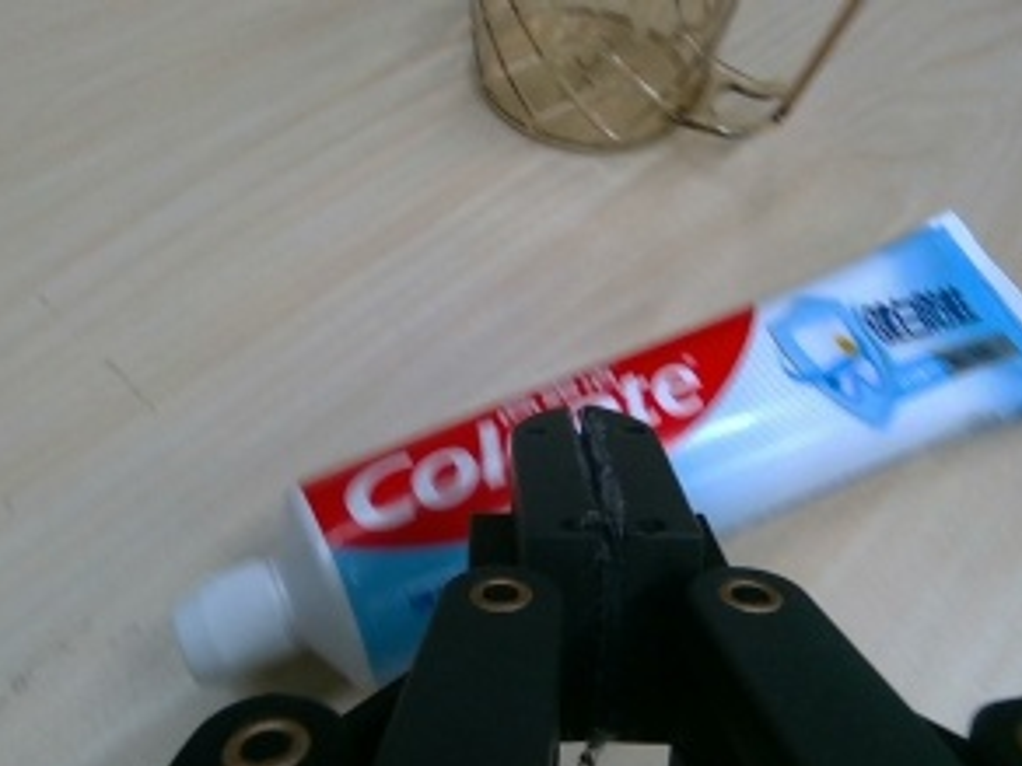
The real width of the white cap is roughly 2.0 centimetres.
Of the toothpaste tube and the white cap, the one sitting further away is the toothpaste tube.
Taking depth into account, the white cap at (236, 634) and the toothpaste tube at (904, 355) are 14.5 centimetres apart.
